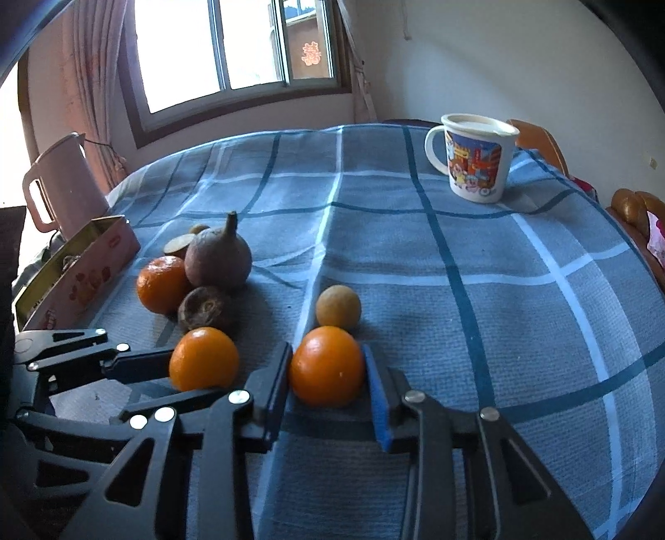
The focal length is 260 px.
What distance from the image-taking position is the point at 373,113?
6.476ft

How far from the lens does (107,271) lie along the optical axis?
21.2 cm

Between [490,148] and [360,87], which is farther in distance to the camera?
[360,87]

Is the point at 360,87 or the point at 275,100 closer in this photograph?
the point at 275,100

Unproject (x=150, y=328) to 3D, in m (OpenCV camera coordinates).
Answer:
(-0.135, 0.034, 0.161)

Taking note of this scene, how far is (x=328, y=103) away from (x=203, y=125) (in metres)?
1.147

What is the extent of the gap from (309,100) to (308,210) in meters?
1.878

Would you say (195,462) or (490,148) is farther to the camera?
(490,148)

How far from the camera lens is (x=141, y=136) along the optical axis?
32.94 inches

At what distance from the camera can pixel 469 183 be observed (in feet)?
0.814

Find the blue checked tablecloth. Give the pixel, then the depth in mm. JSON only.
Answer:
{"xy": [457, 291], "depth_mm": 161}

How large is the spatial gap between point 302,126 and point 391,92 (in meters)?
1.096

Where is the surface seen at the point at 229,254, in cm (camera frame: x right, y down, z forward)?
(-6.3, -2.0, 15.9)

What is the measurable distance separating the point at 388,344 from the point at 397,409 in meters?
0.068

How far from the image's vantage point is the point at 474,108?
1.527 metres

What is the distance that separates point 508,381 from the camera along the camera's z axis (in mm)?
106

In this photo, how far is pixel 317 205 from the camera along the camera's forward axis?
26.4cm

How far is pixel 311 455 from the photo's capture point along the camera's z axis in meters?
0.097
